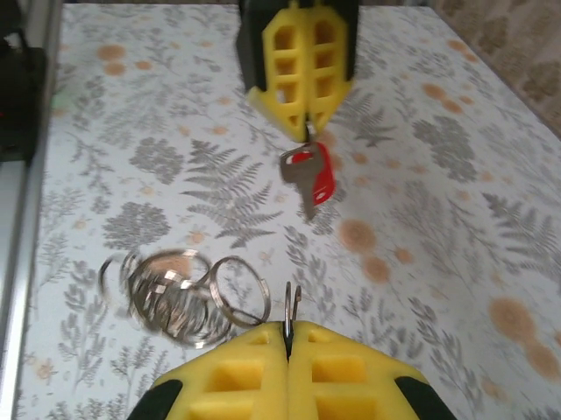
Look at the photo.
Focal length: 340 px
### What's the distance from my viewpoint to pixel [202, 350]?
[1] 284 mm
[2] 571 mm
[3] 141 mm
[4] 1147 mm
1

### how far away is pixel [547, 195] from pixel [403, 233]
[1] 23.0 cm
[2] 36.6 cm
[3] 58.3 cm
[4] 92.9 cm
1

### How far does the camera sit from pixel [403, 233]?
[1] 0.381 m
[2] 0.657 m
1

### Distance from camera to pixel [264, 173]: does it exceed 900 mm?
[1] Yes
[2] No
2

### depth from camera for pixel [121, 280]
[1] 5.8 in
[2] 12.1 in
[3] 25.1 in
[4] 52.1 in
2

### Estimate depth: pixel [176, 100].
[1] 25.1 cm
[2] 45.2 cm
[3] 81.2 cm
2

